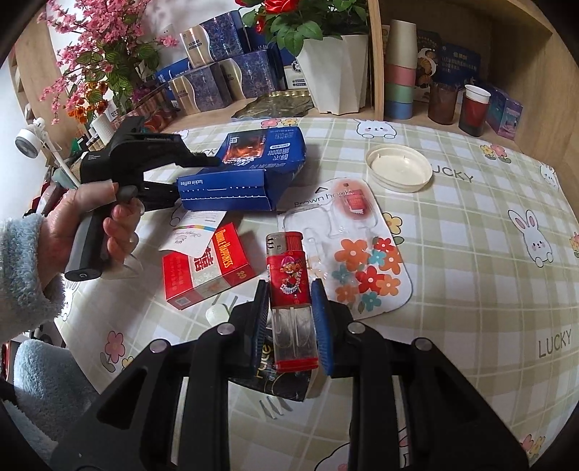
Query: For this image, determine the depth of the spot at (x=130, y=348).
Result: 17.2 centimeters
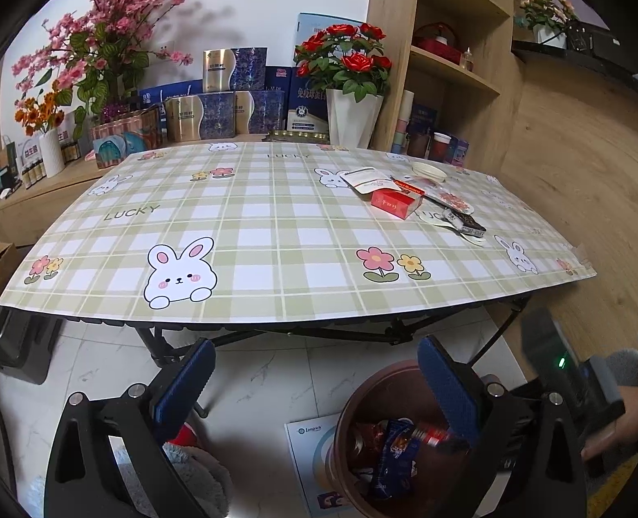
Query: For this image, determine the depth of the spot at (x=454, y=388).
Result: 7.0 centimeters
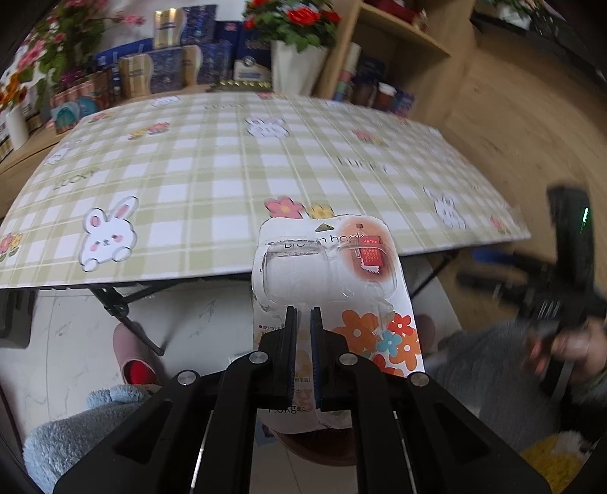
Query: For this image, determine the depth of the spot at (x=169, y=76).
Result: 51.8 centimeters
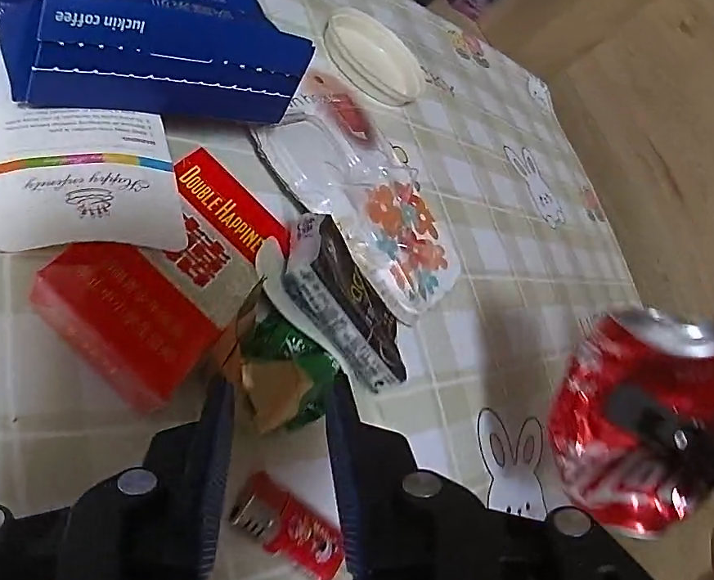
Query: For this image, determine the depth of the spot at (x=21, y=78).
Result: 13.3 centimeters
